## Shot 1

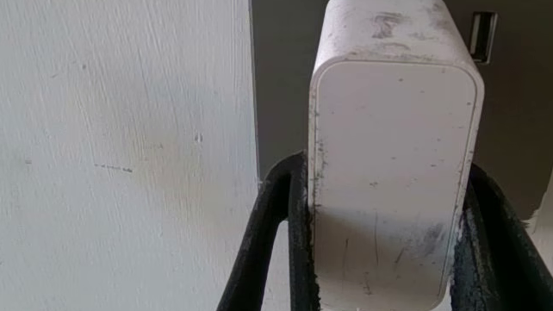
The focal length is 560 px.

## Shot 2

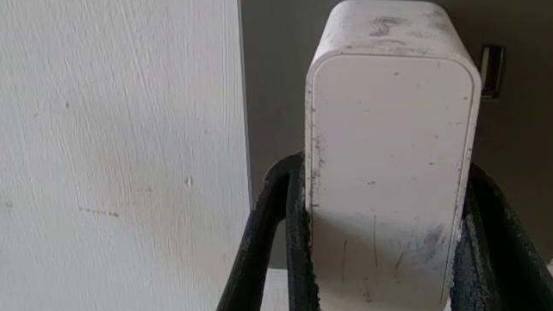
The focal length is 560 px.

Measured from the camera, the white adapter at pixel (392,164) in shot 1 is 0.108 m away.
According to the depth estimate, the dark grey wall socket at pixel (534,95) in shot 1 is 0.156 m from the camera.
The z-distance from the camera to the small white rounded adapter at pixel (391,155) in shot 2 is 0.104 m.
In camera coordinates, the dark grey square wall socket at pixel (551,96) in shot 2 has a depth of 0.138 m.
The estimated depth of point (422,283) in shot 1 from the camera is 0.119 m.
